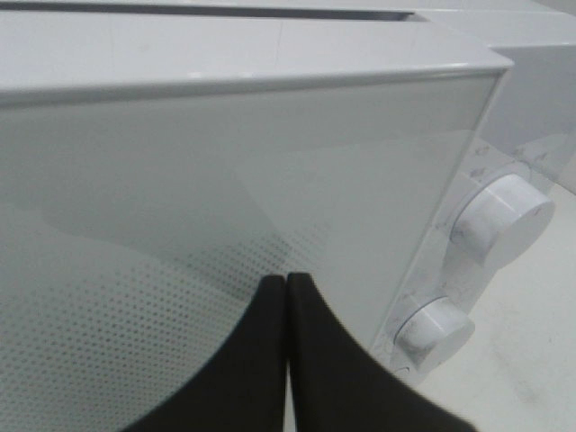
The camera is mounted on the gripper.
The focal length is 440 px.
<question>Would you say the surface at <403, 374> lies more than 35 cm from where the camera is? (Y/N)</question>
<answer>N</answer>
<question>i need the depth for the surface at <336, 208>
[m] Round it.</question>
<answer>0.12 m</answer>
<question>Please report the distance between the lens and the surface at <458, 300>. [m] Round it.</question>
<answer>0.23 m</answer>
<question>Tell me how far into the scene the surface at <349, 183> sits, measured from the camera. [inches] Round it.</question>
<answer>5 in</answer>
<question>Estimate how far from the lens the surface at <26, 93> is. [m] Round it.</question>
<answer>0.07 m</answer>
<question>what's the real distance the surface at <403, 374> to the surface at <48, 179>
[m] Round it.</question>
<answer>0.23 m</answer>
